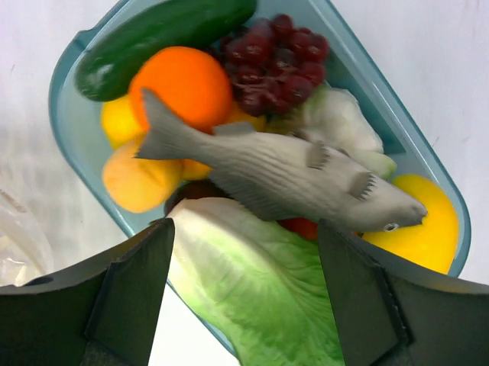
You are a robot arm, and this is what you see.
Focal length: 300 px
Would it be wrong to deny that the cucumber is to the right of the grey toy fish, from the camera's perspective?
(A) yes (B) no
B
If you faced the camera, which of your ears, left or right, would be farther from the yellow lemon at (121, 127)?
(A) right (B) left
B
Sweeping the yellow lemon farther from the grey toy fish: fingers go on which side of the yellow lemon, right or left, in the camera view?
(A) left (B) right
B
If a plan requires the cucumber to be left of the gripper in the camera view, is that requirement met?
(A) yes (B) no
A
